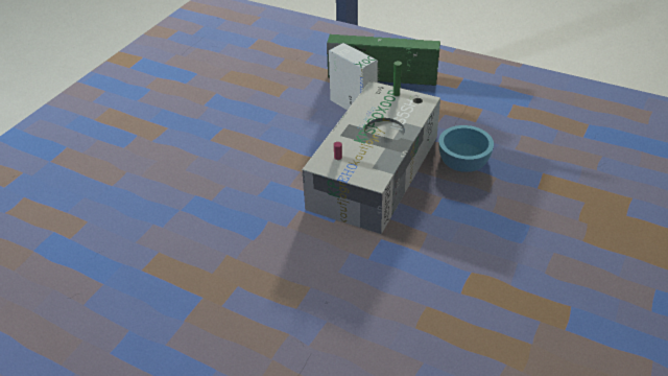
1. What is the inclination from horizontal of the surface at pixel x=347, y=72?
90 degrees.
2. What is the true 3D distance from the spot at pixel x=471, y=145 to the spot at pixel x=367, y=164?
14.2 cm.
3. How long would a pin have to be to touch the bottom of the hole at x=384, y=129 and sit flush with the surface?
0.4 cm.
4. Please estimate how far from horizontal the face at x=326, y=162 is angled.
0 degrees.
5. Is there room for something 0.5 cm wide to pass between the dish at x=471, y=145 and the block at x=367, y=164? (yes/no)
Yes.
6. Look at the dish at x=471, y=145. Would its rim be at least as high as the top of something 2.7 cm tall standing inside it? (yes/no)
No.
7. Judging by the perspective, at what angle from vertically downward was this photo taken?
47 degrees.
